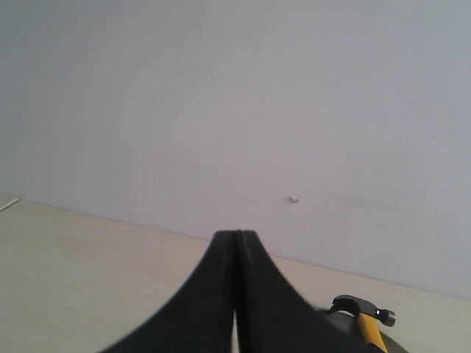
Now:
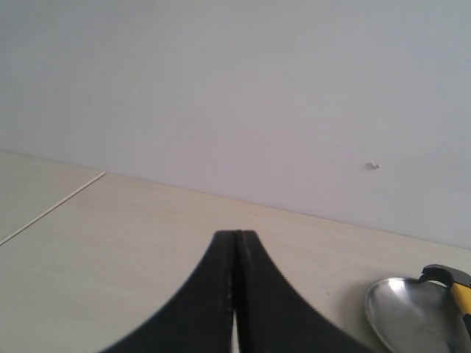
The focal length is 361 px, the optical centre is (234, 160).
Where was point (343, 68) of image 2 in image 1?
[268, 109]
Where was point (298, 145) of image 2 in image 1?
[225, 178]
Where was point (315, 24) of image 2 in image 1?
[243, 67]
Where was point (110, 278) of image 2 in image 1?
[14, 318]
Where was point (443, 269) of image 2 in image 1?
[351, 299]
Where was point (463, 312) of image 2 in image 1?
[366, 341]
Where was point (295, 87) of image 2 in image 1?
[224, 123]
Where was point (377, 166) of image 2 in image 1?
[297, 200]
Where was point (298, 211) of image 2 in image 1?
hidden
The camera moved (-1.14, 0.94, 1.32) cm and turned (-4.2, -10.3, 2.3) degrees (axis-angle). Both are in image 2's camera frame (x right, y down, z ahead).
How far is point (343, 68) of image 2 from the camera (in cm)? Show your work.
Same point in image 1: (268, 109)
Lens distortion: small
With the camera's turn undone = (268, 109) rotated by (4.2, 10.3, -2.3) degrees = (334, 77)
Shift in x = 334 - 343 = -9 px, too small to triangulate
Depth by eye: about 59.5 cm
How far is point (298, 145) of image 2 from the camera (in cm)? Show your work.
Same point in image 1: (225, 178)
Lens distortion: small
With the camera's turn undone = (225, 178) rotated by (4.2, 10.3, -2.3) degrees = (291, 151)
Shift in x = 291 - 298 = -7 px, too small to triangulate
Depth by eye: about 65.7 cm
